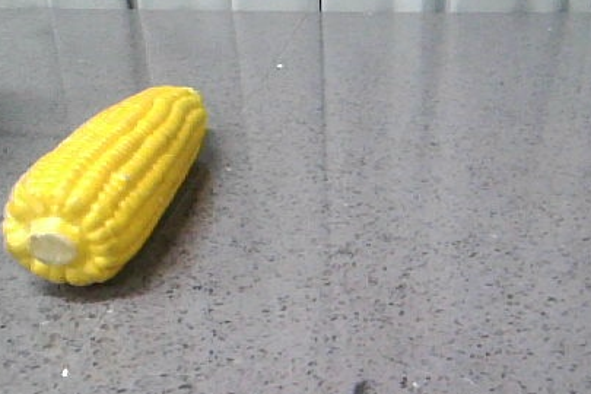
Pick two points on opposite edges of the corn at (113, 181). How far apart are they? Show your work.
Actual span ≈ 5.2 cm
Edges: (66, 138), (158, 223)
Apparent span = √((158 − 66)² + (223 − 138)²) = 125 px
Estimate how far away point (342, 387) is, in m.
0.233
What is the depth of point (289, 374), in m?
0.238
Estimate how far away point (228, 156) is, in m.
0.404
